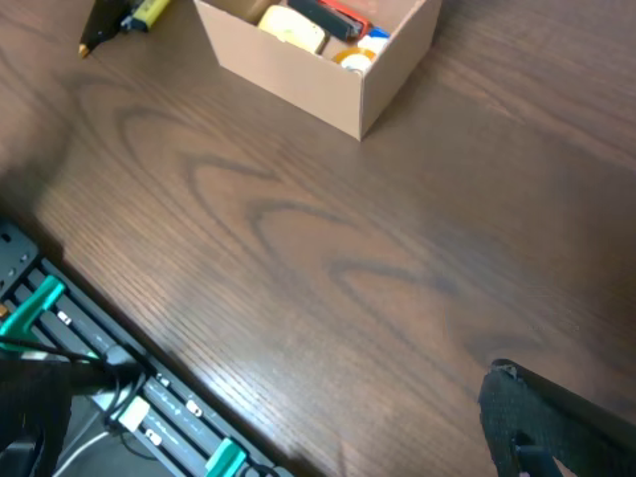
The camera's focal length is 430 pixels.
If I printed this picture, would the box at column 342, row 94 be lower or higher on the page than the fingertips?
higher
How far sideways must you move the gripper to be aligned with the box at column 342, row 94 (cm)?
6.5 centimeters to the right
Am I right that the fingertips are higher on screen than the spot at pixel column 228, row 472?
yes
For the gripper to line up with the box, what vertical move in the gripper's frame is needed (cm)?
2.6 centimeters up
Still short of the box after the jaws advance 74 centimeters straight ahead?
no
